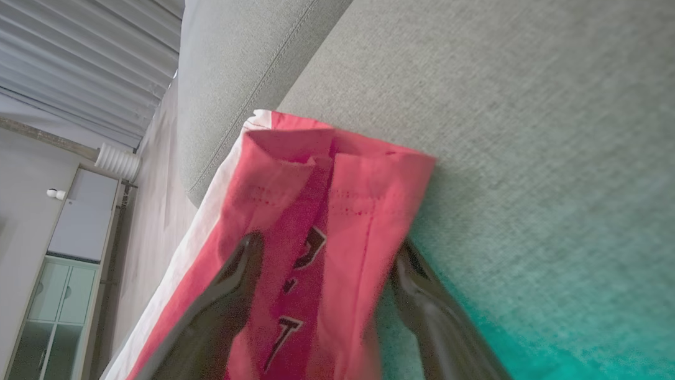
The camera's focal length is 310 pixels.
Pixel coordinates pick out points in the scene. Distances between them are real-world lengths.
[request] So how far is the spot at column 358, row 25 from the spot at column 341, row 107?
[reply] From the spot at column 358, row 25 to the spot at column 341, row 107 it is 0.066 m.
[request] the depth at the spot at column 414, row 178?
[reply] The spot at column 414, row 178 has a depth from the camera of 0.099 m.
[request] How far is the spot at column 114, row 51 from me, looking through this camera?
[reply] The spot at column 114, row 51 lies at roughly 2.949 m from the camera.
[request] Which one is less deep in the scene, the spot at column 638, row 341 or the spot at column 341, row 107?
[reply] Comparing how far the spot at column 638, row 341 and the spot at column 341, row 107 are from the camera, the nearer is the spot at column 638, row 341.
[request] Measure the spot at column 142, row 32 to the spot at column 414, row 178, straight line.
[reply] Straight-line distance, the spot at column 142, row 32 to the spot at column 414, row 178: 3.749 m.
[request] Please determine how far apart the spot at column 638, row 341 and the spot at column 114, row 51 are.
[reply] Straight-line distance, the spot at column 638, row 341 to the spot at column 114, row 51: 3.915 m.
